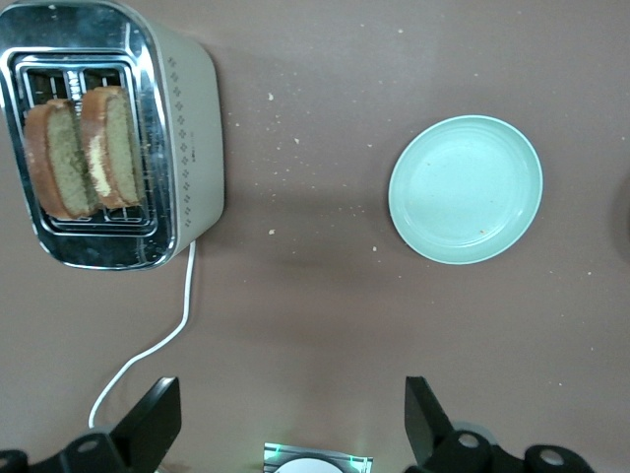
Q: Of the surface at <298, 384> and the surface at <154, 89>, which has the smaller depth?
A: The surface at <154, 89>.
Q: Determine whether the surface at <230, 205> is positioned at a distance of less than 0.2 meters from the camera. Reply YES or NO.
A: NO.
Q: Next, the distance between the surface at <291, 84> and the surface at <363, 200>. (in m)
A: 0.181 meters.
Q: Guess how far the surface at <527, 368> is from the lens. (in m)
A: 0.600 meters.
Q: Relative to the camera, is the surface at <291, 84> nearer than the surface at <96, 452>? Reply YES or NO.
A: NO.
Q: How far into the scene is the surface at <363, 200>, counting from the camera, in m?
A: 0.535 meters.
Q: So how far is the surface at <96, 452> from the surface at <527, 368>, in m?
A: 0.650 meters.
